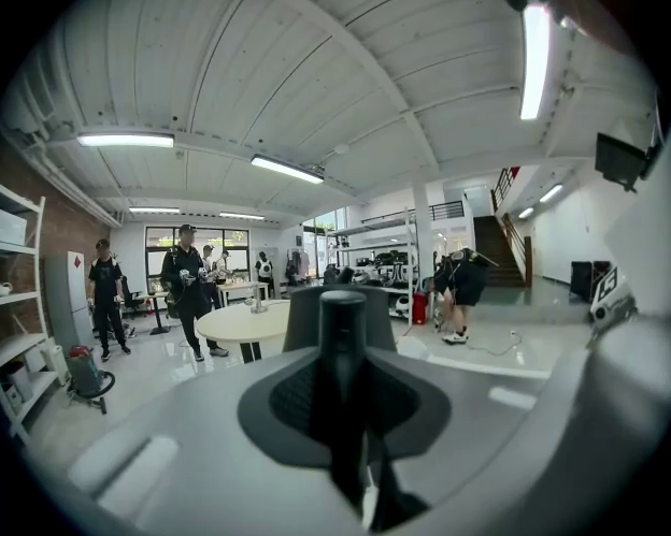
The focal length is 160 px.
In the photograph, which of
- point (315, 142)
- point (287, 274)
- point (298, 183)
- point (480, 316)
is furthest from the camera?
point (287, 274)

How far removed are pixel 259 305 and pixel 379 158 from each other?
287.1cm

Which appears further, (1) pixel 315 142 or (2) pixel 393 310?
(2) pixel 393 310

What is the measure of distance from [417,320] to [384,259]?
1.24m

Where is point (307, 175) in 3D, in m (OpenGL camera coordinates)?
(-0.444, 1.444, -2.311)

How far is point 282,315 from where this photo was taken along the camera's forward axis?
1205 millimetres

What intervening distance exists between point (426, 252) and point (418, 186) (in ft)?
4.24

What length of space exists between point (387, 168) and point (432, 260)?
1.96 metres

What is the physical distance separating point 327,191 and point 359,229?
4.264 ft

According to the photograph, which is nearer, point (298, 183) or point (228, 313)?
point (228, 313)

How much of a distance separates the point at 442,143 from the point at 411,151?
0.53m

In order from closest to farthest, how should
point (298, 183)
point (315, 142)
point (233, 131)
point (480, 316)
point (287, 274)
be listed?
point (233, 131), point (315, 142), point (480, 316), point (298, 183), point (287, 274)

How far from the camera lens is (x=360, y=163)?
103.11 inches

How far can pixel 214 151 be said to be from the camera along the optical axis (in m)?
1.56

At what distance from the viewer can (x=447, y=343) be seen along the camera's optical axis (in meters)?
1.83

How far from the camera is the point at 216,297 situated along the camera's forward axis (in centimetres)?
327.0

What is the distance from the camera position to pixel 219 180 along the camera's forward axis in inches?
100.70

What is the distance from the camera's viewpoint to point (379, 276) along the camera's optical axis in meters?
3.23

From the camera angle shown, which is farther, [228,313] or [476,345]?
[476,345]

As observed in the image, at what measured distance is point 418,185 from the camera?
2.71 m

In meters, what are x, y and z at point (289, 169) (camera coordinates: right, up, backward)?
(-0.657, 1.423, -2.076)

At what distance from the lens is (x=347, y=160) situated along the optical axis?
2.50 meters

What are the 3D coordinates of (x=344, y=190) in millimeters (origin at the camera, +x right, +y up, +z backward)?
(204, 1728, -3411)
